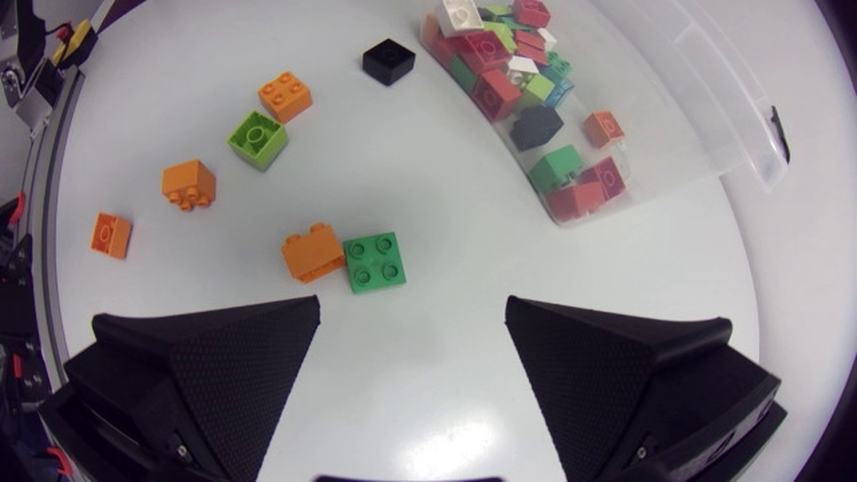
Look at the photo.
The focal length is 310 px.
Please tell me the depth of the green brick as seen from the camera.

6.9 in from the camera.

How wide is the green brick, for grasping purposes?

My estimate is 1.3 in.

